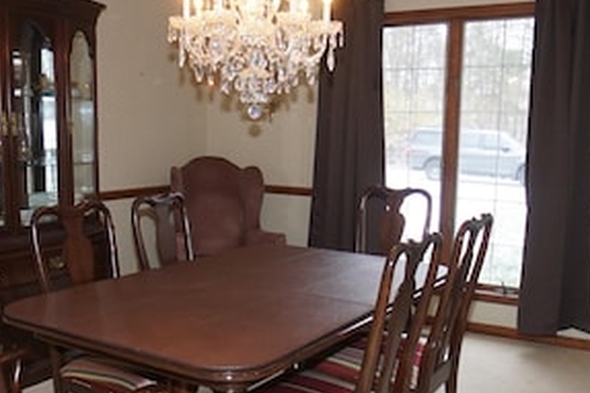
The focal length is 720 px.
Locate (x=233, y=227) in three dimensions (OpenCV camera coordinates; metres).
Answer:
(-0.43, 0.22, 4.89)

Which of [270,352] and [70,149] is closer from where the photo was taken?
[270,352]

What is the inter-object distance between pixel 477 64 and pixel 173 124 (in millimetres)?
2125

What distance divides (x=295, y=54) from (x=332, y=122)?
2301mm

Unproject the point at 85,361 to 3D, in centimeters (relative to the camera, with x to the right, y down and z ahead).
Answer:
(-78, 62, 260)

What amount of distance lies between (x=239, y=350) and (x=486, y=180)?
10.3 feet

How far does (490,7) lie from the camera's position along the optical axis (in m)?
4.55

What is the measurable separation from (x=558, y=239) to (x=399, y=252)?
104 inches

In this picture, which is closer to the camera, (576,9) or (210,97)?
(576,9)

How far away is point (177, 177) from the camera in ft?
15.7

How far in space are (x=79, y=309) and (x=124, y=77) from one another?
2.78 metres

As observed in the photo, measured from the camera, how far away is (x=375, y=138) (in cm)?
482

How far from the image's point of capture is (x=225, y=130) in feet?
18.0

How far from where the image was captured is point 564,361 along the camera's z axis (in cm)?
415

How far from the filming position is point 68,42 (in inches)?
152

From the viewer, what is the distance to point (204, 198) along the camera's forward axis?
489 centimetres

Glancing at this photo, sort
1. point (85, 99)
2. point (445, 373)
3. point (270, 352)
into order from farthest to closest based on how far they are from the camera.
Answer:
point (85, 99)
point (445, 373)
point (270, 352)

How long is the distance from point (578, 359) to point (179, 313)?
9.45 feet

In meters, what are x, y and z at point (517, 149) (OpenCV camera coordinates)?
(1.38, -0.29, 4.57)

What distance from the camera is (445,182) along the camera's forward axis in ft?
15.6

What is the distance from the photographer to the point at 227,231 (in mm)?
4864

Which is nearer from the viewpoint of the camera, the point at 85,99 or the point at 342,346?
the point at 342,346

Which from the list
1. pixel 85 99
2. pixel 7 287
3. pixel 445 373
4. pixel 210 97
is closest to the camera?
pixel 445 373
